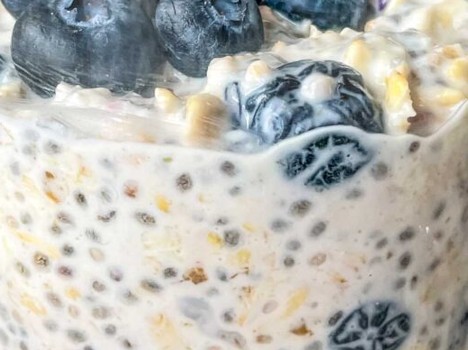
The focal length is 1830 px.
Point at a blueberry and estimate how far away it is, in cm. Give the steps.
Pixel: (85, 41)
Edges: (13, 36), (157, 44)
Apparent size = √((157 − 13)² + (44 − 36)²) = 144 px
True size ≈ 1.9 cm
Depth = focal length × true size / apparent size = 1830 × 1.9 / 144 = 24.1 cm
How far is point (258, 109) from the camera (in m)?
0.228
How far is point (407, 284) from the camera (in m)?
0.245
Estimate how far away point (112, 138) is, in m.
0.231
